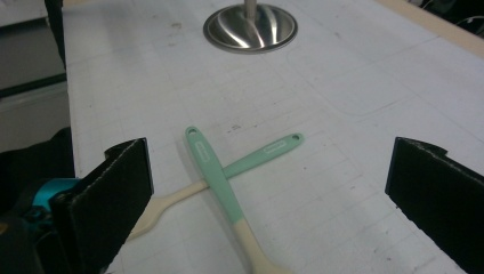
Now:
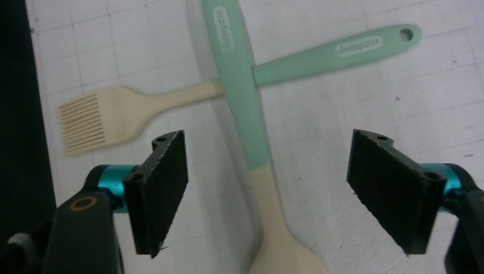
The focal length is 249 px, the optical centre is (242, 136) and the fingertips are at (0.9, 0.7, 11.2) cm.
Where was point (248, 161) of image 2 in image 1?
[230, 219]
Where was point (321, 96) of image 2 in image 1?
[264, 176]
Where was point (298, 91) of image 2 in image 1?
[250, 176]
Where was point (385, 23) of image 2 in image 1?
[284, 135]
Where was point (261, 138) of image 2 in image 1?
[236, 203]
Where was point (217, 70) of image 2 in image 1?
[202, 173]
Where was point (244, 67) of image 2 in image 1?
[218, 169]
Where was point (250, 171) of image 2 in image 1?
[233, 224]
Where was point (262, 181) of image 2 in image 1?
[242, 229]
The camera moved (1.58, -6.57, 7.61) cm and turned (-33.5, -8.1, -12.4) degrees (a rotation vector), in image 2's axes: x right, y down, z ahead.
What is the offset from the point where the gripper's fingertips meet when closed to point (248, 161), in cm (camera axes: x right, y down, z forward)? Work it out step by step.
Match in image 1: (230, 219)
Lens distortion: small
With the camera's turn undone = (230, 219) rotated by (33.5, 8.1, 12.4) degrees = (265, 69)
Parallax in y = 69 - 161 = -92 px
Pixels from centre = 69 - 136 = -67 px
Depth = (focal length · move down - pixels from centre · move ahead) / parallax = (249 · (-6.57) - (-67) · 7.61) / (-92) = (-1635.93 - (-509.87)) / (-92) = -1126.06 / (-92) = 12.2 cm
Right of the camera = (x - centre x) · depth / focal length = (248 - 242) · 12.2 / 249 = 0.3 cm
Down from the camera = (y - centre y) · depth / focal length = (161 - 136) · 12.2 / 249 = 1.2 cm
From the fingertips = (right, down, depth) - fingertips = (0.3, 1.2, 12.2) - (0.9, 0.7, 11.2) = (-0.6, 0.5, 1.0) cm
Would closing now pinch that exact spot? maybe
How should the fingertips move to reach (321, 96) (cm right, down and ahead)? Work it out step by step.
Match in image 1: (264, 176)
Lens distortion: small
With the camera's turn undone = (264, 176) rotated by (33.5, 8.1, 12.4) degrees = (311, 32)
Parallax in y = 32 - 96 = -64 px
Pixels from centre = 32 - 136 = -104 px
Depth = (focal length · move down - pixels from centre · move ahead) / parallax = (249 · (-6.57) - (-104) · 7.61) / (-64) = (-1635.93 - (-791.44)) / (-64) = -844.49 / (-64) = 13.2 cm
Right of the camera = (x - centre x) · depth / focal length = (321 - 242) · 13.2 / 249 = 4.2 cm
Down from the camera = (y - centre y) · depth / focal length = (96 - 136) · 13.2 / 249 = -2.1 cm
From the fingertips = (right, down, depth) - fingertips = (4.2, -2.1, 13.2) - (0.9, 0.7, 11.2) = (3.3, -2.8, 2.0) cm
Would closing now pinch that exact spot? no
